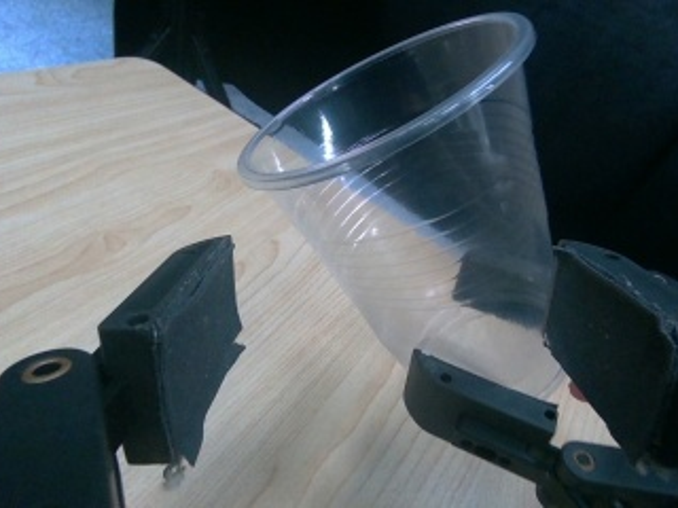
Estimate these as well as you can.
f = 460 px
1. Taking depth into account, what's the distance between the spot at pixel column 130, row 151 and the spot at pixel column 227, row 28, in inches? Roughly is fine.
45 inches
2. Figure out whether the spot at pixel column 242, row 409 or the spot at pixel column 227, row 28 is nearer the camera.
the spot at pixel column 242, row 409
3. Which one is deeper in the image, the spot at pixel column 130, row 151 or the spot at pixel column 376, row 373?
the spot at pixel column 130, row 151
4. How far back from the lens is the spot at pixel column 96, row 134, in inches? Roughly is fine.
13 inches
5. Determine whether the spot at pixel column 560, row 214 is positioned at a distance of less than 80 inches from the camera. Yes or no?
yes
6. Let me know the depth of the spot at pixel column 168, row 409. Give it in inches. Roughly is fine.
3 inches
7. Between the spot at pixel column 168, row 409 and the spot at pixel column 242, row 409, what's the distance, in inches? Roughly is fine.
6 inches
